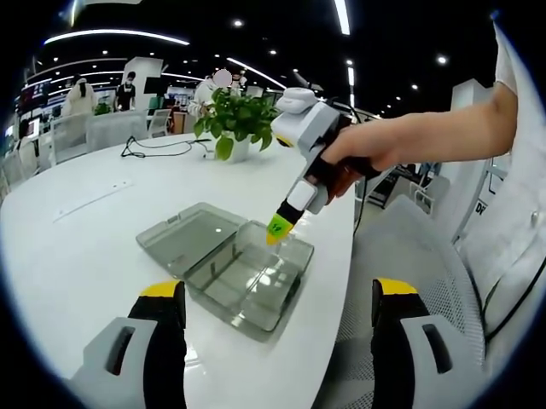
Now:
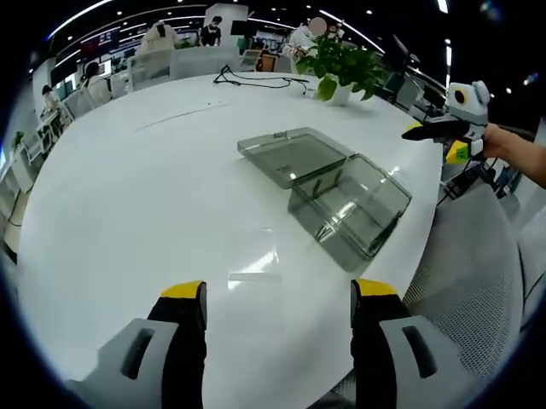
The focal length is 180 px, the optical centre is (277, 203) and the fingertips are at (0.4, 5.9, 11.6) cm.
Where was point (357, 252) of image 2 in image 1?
[256, 330]
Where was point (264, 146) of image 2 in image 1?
[159, 236]
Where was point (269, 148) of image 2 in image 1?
[164, 236]
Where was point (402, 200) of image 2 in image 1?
[305, 252]
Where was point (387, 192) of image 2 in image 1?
[289, 250]
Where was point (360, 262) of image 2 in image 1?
[268, 333]
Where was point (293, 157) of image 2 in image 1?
[186, 242]
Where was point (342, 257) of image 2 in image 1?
[250, 333]
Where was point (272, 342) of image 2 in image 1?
out of view
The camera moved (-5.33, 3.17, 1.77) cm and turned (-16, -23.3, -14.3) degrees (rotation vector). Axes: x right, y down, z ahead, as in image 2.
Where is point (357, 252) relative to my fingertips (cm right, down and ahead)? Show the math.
In image 1: (256, 330)
Lens distortion: too large to triangulate
Estimated depth ≈ 15.1 cm
Right of the camera ≈ 7.4 cm
Down from the camera ≈ 4.6 cm
From the fingertips = (right, down, depth) - fingertips = (7.4, 4.6, 15.1) - (0.4, 5.9, 11.6) = (7.0, -1.3, 3.5) cm
Is that point where the fingertips would close? no
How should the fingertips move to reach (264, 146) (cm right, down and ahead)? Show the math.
In image 1: (159, 236)
Lens distortion: too large to triangulate
Estimated depth ≈ 26.7 cm
Right of the camera ≈ -1.9 cm
Down from the camera ≈ -8.7 cm
From the fingertips = (right, down, depth) - fingertips = (-1.9, -8.7, 26.7) - (0.4, 5.9, 11.6) = (-2.3, -14.6, 15.1) cm
Is that point where the fingertips would close? no
